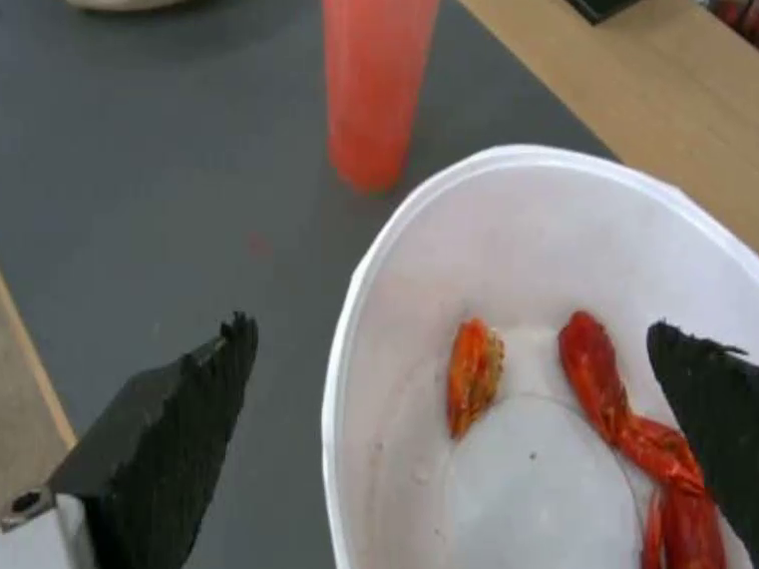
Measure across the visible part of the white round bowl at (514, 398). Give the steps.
Physical size ≈ 18.9 cm
Endpoints: (377, 238), (640, 545)
Size in the image = √((640 - 377)² + (545 - 238)²) = 404 px
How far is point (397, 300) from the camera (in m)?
0.239
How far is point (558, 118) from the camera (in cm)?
40.1
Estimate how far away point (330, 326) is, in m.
0.291
